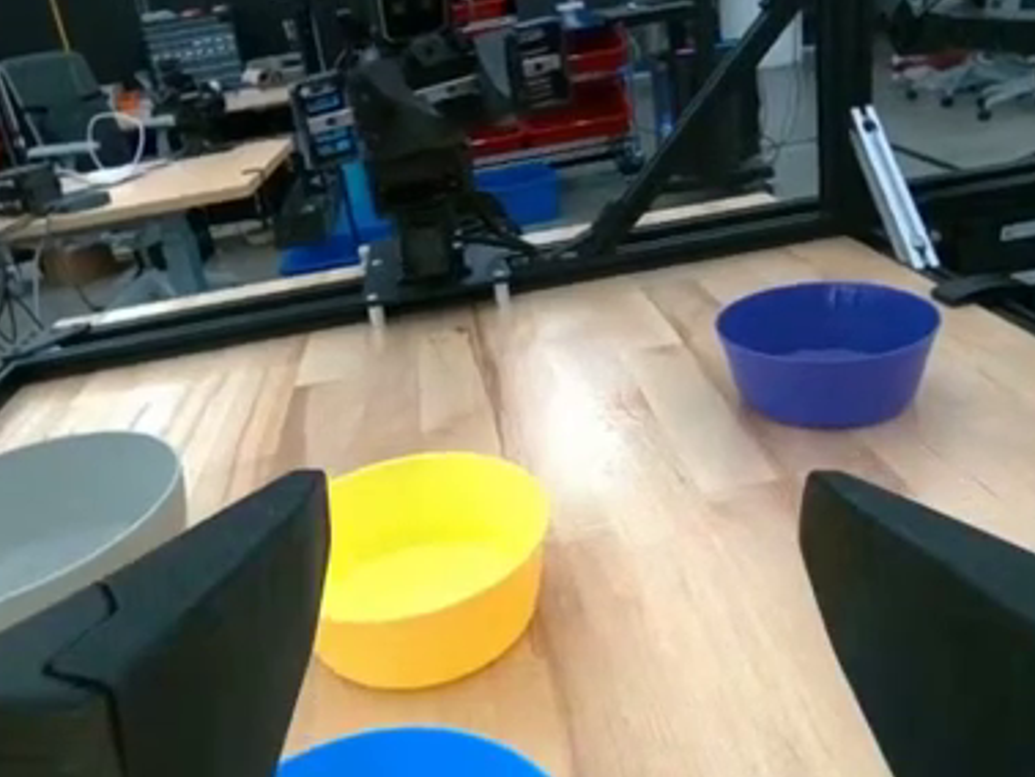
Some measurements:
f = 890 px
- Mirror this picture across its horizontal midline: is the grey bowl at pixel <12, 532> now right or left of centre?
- Left.
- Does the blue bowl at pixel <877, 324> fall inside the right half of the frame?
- Yes.
